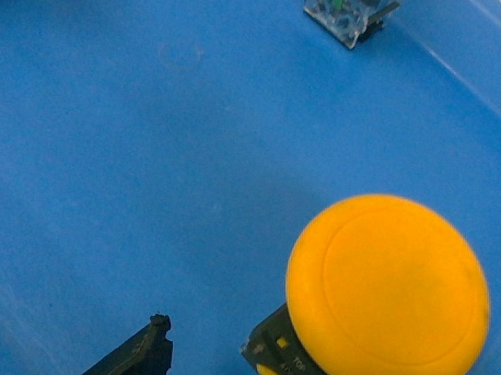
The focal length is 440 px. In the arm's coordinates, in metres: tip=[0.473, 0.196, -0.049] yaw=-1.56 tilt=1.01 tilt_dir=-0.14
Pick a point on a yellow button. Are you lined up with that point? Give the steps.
Yellow button: pixel (388, 296)
Where the gripper would land if lowered vertically: (345, 340)
Offset right in the image ≈ -0.002 m
Offset up in the image ≈ 0.001 m
Image right, in the arm's axes = (cos(yaw), sin(yaw)) = (cos(-1.56), sin(-1.56)) = (0.011, -1.000)
Image up, in the arm's axes = (-sin(yaw), cos(yaw)) = (1.000, 0.011)
Move = offset right * image right + offset up * image up = -0.002 * (0.011, -1.000) + 0.001 * (1.000, 0.011) = (0.001, 0.002) m
New position = tip + move = (0.473, 0.196) + (0.001, 0.002) = (0.474, 0.198) m
Distance to move = sqrt(0.001^2 + 0.002^2) = 0.002 m
Lined up (within 0.02 m)? 0.002 < 0.02, so yes
